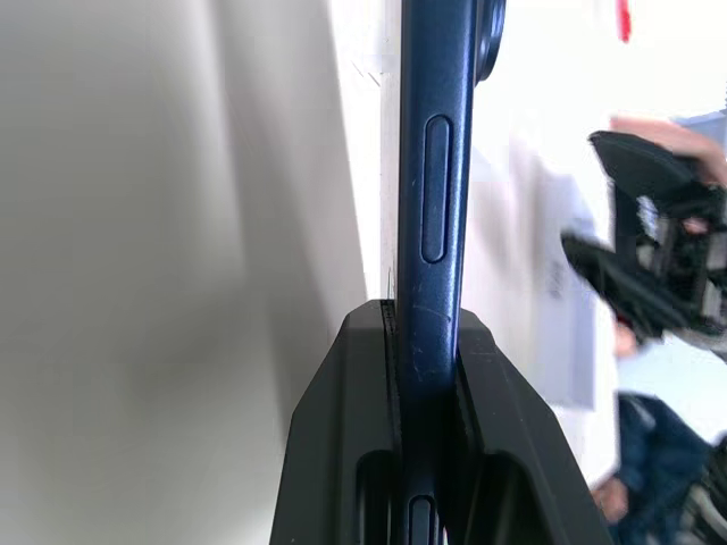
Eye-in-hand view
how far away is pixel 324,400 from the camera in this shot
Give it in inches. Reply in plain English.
Pixel 324,400 sits about 2.6 inches away.
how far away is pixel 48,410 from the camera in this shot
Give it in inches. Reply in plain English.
Pixel 48,410 sits about 3.4 inches away.
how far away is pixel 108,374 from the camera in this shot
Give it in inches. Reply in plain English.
Pixel 108,374 sits about 3.7 inches away.
